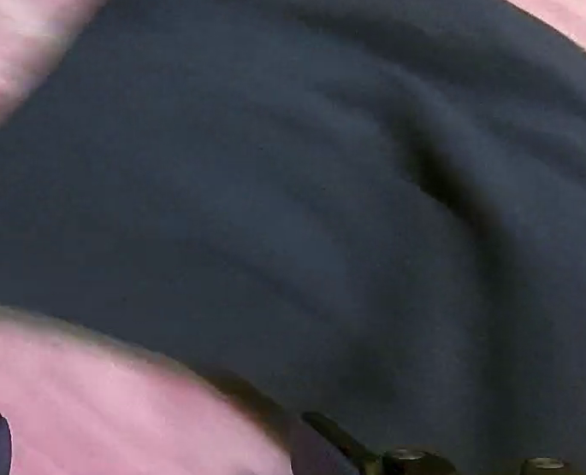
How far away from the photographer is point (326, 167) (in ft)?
0.82

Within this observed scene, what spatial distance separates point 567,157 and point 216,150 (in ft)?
0.57

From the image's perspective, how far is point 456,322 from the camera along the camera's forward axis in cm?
22.8

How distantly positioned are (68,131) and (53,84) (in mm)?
28

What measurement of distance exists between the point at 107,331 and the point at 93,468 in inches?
1.79

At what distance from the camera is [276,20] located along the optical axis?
0.29m

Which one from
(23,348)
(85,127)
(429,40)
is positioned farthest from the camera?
(429,40)

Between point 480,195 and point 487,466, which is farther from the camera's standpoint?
point 480,195

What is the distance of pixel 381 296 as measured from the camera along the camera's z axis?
8.92 inches

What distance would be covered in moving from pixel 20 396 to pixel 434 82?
0.23 meters

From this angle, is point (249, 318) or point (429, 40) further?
point (429, 40)

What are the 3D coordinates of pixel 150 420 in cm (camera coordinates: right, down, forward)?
(-4.3, 5.8, 18.9)

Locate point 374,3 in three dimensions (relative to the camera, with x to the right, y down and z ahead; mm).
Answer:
(48, -121, 317)

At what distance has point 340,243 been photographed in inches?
9.22

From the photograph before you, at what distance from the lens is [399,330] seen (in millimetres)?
221

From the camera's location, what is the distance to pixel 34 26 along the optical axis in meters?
0.26

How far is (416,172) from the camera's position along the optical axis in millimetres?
262

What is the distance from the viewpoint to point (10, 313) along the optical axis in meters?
0.19

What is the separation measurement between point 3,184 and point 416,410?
17.0 centimetres

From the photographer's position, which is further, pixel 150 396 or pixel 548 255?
pixel 548 255

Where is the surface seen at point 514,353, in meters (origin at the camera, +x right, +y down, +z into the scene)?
(0.086, 0.042, 0.227)

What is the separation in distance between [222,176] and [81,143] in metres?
0.06

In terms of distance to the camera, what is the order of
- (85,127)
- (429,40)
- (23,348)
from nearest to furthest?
(23,348) < (85,127) < (429,40)
